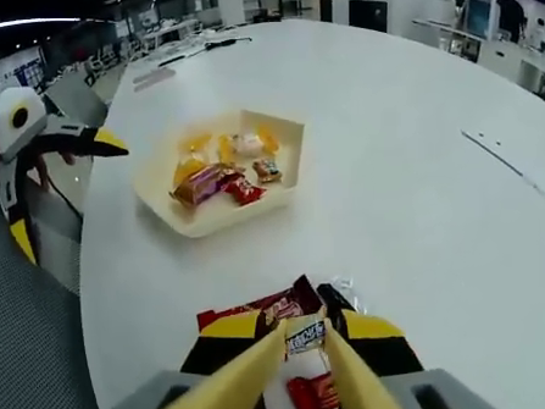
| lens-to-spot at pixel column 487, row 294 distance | 16 cm |
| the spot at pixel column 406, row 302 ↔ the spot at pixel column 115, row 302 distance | 27 cm |
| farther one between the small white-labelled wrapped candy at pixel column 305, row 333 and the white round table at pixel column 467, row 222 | The white round table |
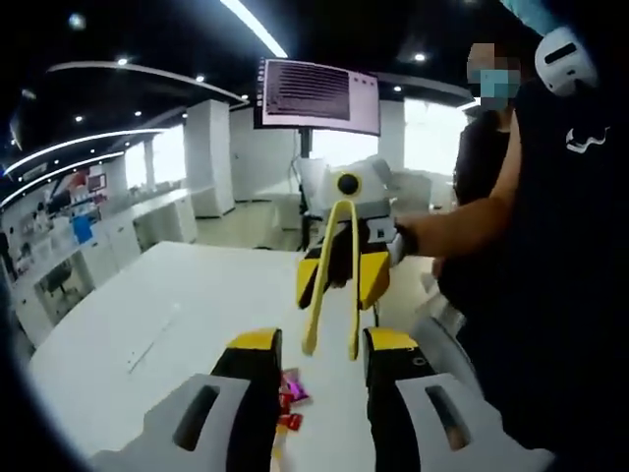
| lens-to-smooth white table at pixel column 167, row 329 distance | 44 cm |
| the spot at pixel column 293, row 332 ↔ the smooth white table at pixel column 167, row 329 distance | 38 cm |
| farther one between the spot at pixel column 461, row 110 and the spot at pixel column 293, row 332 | The spot at pixel column 461, row 110 |
